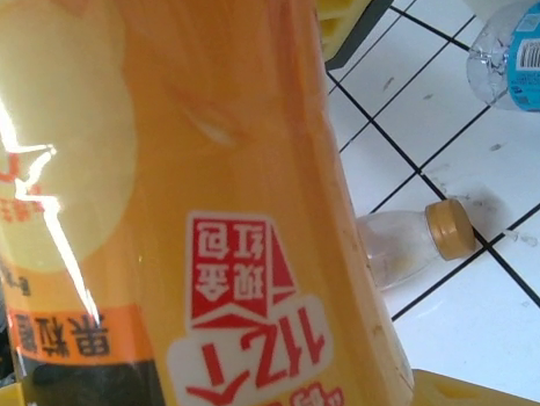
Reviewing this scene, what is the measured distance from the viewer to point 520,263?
11.77 inches

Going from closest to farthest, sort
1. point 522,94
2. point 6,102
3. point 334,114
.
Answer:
point 6,102 → point 522,94 → point 334,114

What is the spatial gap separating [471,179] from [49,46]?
14.07 inches

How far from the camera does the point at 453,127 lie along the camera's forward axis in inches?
15.52

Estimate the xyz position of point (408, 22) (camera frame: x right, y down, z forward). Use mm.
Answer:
(147, -192, 512)

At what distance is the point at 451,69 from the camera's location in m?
0.430

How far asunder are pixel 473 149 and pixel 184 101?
36.3cm

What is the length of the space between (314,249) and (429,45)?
0.466 metres

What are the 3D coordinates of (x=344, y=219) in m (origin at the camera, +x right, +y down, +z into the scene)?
(0.009, 0.002, 0.059)

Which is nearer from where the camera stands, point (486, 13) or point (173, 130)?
point (173, 130)

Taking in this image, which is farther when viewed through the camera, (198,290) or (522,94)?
(522,94)

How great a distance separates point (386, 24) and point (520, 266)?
1.129ft

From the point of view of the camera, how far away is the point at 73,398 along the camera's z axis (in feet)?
0.164

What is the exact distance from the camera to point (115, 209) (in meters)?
0.047

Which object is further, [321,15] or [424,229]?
[424,229]

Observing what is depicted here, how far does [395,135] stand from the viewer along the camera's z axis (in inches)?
17.38

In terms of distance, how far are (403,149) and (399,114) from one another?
46 millimetres

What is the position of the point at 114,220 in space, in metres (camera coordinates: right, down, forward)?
(-0.016, 0.002, 0.047)

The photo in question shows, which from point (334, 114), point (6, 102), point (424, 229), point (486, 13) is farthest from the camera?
point (334, 114)

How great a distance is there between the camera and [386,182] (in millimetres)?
420

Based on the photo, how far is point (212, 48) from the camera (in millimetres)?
49

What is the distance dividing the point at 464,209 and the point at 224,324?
30.9 cm

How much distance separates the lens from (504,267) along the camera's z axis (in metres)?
0.306
